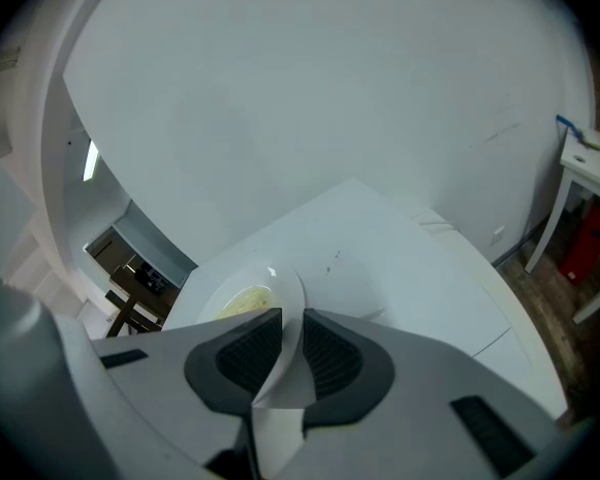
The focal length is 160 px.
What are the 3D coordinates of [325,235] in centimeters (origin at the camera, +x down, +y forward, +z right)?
(-0.5, 19.0, 3.2)

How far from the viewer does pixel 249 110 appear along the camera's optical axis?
0.27m

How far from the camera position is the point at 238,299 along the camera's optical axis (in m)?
0.15

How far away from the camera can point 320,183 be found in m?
0.38

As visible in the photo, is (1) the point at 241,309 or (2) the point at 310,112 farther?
(2) the point at 310,112

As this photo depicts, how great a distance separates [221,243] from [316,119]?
464 mm

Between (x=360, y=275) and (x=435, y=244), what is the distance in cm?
6.7

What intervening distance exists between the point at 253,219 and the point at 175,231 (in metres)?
0.32

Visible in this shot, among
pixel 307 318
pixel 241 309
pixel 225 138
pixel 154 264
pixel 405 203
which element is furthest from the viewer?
pixel 154 264

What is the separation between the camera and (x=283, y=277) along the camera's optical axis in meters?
0.15

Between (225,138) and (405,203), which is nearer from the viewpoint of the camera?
(225,138)

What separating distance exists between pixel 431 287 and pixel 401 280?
0.86 inches

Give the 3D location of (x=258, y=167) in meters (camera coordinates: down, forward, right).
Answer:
(-0.178, 0.354, -0.101)

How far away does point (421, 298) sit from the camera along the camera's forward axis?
0.09 m

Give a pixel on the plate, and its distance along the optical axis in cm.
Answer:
(289, 287), 13.9 cm

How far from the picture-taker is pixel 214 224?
0.46 meters

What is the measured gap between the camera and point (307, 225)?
0.762ft

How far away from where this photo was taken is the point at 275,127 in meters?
0.30
